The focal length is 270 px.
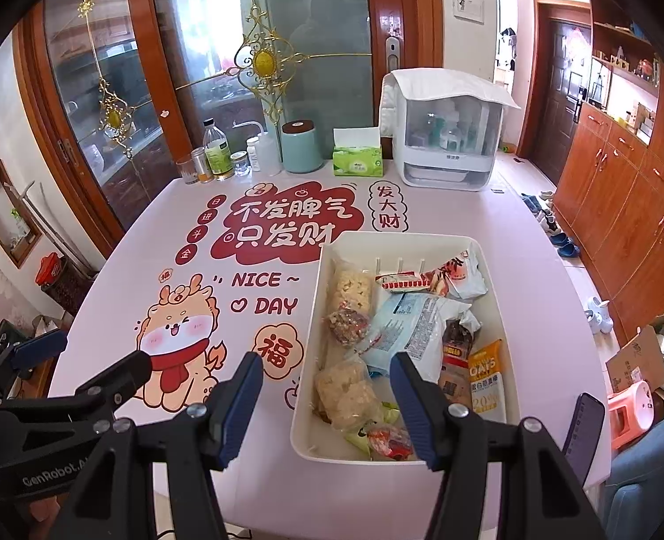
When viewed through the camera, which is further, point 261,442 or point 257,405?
point 257,405

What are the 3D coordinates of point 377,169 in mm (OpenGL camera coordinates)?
(118, 261, -664)

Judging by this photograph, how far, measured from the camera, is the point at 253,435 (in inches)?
11.60

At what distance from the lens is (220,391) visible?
3.41 inches

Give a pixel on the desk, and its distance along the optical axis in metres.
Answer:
[259,491], 0.243 metres

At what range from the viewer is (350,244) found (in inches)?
16.62

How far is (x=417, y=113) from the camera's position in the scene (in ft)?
1.651

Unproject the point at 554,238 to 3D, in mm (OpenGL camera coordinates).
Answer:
(1662, 267, -1501)

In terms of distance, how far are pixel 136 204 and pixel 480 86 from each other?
5.148 feet

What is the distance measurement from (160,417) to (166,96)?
86.8cm

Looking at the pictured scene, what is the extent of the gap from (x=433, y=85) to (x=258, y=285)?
0.540 m

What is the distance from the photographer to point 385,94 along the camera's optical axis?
574 millimetres

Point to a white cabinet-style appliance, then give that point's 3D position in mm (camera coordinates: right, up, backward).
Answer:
[447,133], at (267, 321, -531)

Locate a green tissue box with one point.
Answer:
(357, 159)

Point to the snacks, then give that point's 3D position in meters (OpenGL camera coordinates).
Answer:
(413, 332), at (0.102, -0.076, -0.319)

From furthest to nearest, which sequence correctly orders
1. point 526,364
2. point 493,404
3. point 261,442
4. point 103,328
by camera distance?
point 103,328
point 526,364
point 261,442
point 493,404

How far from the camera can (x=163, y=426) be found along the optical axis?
0.218 feet

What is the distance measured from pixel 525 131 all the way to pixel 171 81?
3.339m

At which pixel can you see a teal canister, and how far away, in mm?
(301,148), 667 mm

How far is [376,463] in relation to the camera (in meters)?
0.197

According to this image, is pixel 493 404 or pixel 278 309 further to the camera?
pixel 278 309

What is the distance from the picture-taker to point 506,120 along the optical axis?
7.796 feet

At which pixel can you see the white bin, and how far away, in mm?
[320,301], 353 mm
